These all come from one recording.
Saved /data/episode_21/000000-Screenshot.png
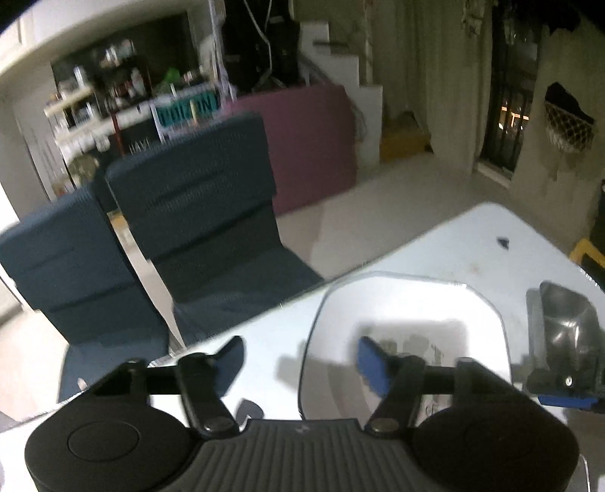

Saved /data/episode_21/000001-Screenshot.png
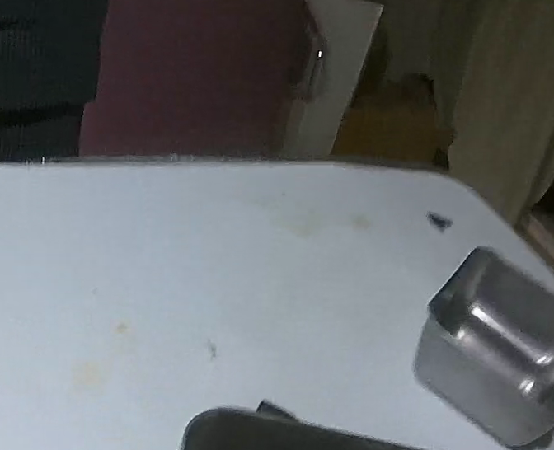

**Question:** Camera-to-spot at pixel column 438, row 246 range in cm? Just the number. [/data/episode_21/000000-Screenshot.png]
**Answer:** 36.1

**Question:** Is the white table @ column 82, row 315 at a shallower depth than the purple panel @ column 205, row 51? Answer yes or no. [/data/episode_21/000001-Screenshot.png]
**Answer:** yes

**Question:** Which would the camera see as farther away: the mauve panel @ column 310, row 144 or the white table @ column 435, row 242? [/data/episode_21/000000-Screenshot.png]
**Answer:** mauve panel

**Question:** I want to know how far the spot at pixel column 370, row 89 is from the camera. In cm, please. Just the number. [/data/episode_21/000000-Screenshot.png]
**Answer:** 171.6

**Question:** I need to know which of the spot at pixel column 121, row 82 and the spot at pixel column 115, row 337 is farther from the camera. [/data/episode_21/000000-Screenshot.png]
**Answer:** spot at pixel column 121, row 82

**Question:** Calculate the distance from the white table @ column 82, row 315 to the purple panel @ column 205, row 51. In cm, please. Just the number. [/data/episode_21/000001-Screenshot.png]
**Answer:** 162.7

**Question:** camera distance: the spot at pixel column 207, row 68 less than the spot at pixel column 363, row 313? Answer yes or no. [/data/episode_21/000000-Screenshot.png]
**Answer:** no

